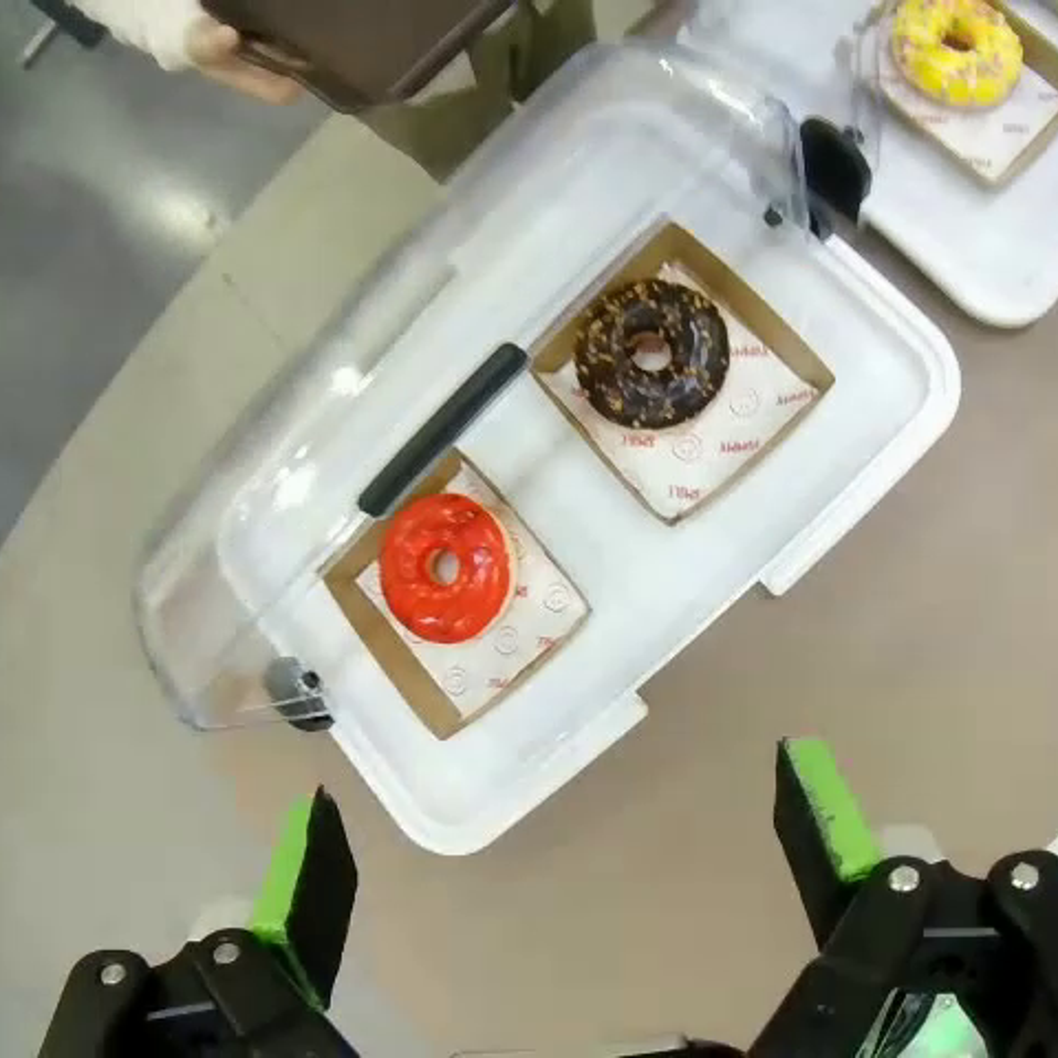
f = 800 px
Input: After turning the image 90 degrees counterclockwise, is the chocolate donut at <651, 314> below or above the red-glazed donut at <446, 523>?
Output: above
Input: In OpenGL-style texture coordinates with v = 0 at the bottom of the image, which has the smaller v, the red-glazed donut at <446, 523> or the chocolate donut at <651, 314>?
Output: the red-glazed donut
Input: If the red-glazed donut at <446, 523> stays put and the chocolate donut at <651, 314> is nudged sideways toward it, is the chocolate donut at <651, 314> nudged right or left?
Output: left
